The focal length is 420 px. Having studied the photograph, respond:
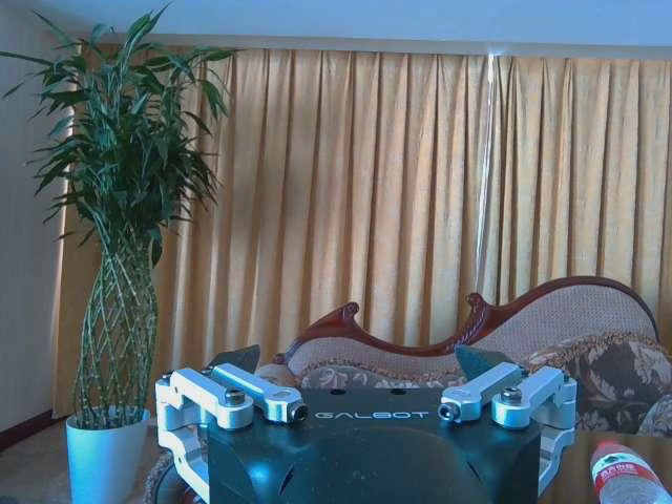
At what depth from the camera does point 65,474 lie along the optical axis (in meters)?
1.960

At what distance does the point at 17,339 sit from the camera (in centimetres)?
224.5

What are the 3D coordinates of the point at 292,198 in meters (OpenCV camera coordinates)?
(-0.271, -0.355, 2.487)

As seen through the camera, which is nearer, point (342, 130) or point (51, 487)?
point (51, 487)

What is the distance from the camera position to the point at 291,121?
2.492m

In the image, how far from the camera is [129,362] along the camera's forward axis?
1.868 meters

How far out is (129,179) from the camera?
173.6 cm

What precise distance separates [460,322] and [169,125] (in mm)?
1843

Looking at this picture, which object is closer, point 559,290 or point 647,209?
point 559,290

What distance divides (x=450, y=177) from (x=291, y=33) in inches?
47.16

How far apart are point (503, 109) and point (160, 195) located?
1.964 metres

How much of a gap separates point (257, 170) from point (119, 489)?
1.748 m

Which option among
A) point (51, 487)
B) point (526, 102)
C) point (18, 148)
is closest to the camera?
point (51, 487)

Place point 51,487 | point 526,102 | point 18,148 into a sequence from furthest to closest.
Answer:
point 526,102 > point 18,148 > point 51,487

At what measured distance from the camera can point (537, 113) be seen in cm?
243.9

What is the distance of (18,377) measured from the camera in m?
2.268

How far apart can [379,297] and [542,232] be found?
40.81 inches

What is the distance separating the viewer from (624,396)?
59.81 inches

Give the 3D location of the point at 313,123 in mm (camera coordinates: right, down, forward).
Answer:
(-145, -811, 2486)

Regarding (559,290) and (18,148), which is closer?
(559,290)

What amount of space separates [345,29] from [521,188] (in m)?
1.332

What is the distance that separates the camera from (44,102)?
7.567 feet

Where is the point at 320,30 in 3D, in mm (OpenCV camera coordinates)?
(-89, -1207, 2183)
